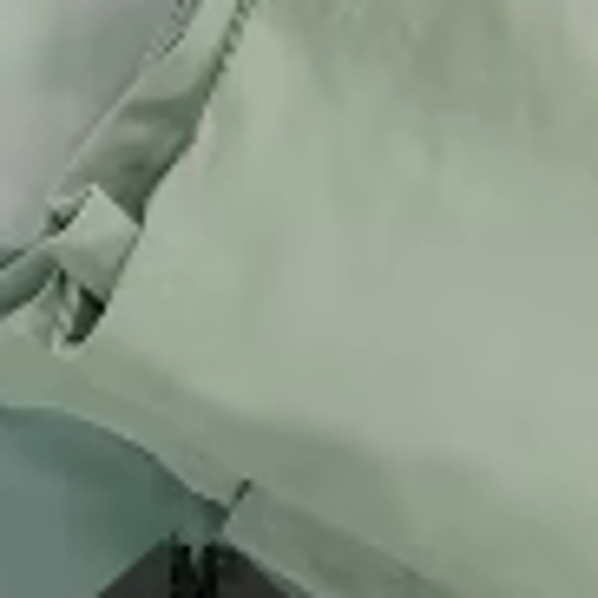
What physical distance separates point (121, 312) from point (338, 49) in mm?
96

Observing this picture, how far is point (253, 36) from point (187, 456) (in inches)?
4.39

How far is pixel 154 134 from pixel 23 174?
36mm

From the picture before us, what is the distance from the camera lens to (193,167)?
404 mm

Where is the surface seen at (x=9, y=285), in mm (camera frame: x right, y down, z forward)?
(-70, -3, 379)

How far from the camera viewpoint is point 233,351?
0.405 metres

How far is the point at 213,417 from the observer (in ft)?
1.316

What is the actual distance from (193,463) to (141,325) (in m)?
0.037

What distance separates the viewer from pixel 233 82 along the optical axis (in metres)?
0.412

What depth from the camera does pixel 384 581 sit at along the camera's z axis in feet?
1.386

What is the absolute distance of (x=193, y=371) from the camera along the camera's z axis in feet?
1.311

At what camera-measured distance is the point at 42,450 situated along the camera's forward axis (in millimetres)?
379

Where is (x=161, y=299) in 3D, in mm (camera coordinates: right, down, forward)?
(-35, 0, 397)

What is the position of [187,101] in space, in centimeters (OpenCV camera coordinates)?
(-2.8, -5.0, 40.3)

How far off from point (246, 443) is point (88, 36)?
0.110m

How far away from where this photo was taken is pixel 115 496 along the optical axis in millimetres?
387

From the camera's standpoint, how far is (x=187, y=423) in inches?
15.65

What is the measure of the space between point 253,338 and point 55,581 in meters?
0.081
